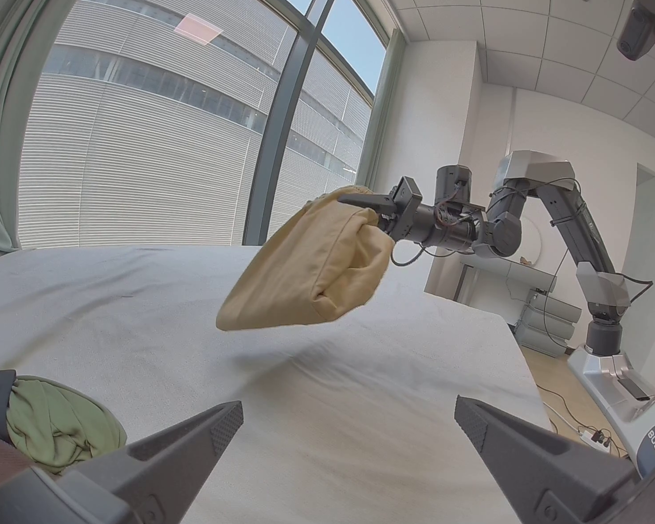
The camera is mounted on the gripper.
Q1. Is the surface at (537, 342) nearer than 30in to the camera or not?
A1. no

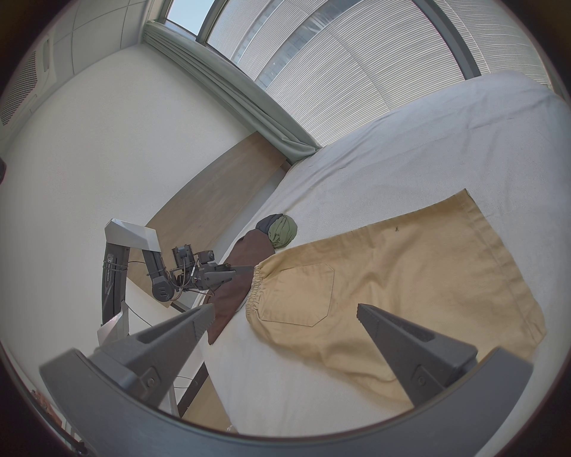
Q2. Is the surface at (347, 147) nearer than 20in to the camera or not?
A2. no

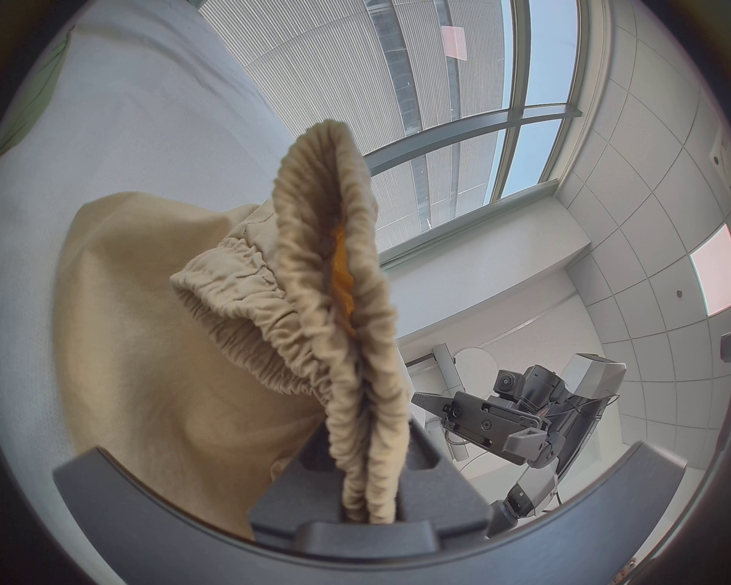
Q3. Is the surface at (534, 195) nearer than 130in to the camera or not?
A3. yes

